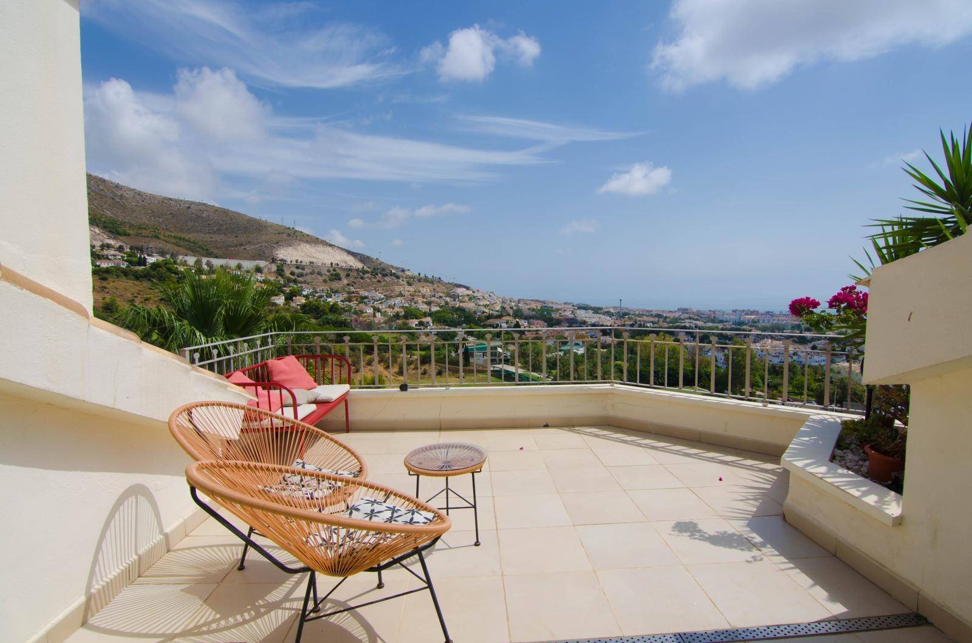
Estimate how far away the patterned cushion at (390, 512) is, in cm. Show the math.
Opposite edges: (349, 506), (434, 519)
Real size ≈ 39.1 cm
Size in pixels = sqrt((434 - 349)^2 + (519 - 506)^2) = 86 px
Focal length ≈ 420 px
Distance = focal length * real size / size in pixels = 420 * 39.1 / 86 = 191.0 cm
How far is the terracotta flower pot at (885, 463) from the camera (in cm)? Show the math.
Opposite edges: (867, 464), (904, 464)
Real size ≈ 22.2 cm
Size in pixels = 904 - 867 = 37 px
Distance = focal length * real size / size in pixels = 420 * 22.2 / 37 = 252.0 cm
